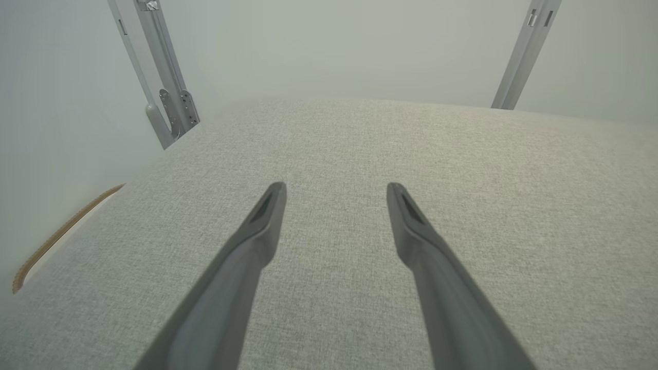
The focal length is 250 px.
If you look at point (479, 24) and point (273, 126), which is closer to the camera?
point (273, 126)

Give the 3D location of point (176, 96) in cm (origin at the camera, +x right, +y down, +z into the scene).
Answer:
(-48.4, -25.2, 78.1)

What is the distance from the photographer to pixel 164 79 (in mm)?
731

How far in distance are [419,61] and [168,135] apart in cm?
76.6

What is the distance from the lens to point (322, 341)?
0.153 meters

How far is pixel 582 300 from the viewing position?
0.536 ft

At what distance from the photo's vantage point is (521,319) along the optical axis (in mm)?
158

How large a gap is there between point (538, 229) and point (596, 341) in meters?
0.085

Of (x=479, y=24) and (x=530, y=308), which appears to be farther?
(x=479, y=24)

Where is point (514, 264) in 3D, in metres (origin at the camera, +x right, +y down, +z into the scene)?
(0.140, 0.067, 0.184)

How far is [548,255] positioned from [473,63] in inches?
24.62

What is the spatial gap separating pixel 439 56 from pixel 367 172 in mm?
560

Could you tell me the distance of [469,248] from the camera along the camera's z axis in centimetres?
19.4

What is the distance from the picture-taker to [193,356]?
0.052m

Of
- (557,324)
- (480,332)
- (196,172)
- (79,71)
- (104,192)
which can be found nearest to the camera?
(480,332)

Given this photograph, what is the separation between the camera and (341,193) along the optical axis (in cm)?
24.1

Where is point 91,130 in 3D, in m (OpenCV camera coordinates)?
(-0.518, -0.099, 0.523)

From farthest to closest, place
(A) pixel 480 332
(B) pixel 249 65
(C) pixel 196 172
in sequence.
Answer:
(B) pixel 249 65 → (C) pixel 196 172 → (A) pixel 480 332

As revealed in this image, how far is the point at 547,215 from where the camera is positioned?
21.7cm

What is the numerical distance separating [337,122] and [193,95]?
2.215 feet

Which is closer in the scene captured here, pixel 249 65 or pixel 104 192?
pixel 104 192

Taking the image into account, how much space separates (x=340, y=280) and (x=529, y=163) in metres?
0.253

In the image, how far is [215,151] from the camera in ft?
1.018
